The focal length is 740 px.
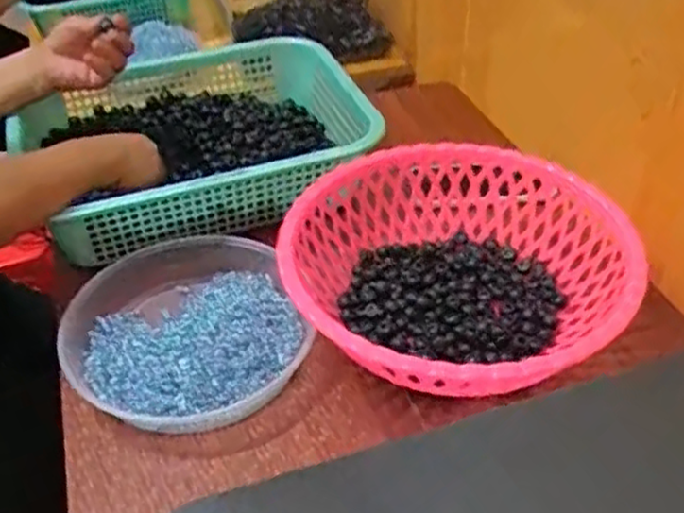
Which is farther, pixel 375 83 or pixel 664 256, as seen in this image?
pixel 375 83

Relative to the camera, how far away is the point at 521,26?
0.920 metres

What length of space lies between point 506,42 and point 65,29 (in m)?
0.533

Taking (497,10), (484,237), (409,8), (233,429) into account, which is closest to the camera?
(233,429)

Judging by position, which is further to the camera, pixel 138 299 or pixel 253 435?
pixel 138 299

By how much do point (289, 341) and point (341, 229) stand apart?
0.132 meters

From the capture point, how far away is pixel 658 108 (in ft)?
2.278

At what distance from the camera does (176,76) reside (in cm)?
95.6

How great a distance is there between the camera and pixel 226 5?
1.137 meters

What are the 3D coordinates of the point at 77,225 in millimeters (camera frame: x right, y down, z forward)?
(-263, -31, 733)

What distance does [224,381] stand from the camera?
2.132 ft

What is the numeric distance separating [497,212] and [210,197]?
0.299m

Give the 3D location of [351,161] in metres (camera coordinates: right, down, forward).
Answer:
(0.010, -0.098, 0.755)

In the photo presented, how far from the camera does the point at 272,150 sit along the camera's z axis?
0.869 meters

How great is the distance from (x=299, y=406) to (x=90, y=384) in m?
0.184

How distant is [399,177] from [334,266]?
0.120 meters

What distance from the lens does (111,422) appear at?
2.087 ft

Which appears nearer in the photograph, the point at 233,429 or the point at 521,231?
the point at 233,429

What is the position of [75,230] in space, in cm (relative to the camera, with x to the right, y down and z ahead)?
(-26.7, -2.6, 73.8)

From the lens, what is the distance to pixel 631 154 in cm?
73.8

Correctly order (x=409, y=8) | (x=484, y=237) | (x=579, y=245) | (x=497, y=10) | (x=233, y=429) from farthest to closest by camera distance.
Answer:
(x=409, y=8) → (x=497, y=10) → (x=484, y=237) → (x=579, y=245) → (x=233, y=429)

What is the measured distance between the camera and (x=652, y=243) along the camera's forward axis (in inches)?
28.48

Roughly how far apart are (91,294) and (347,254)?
0.254 m
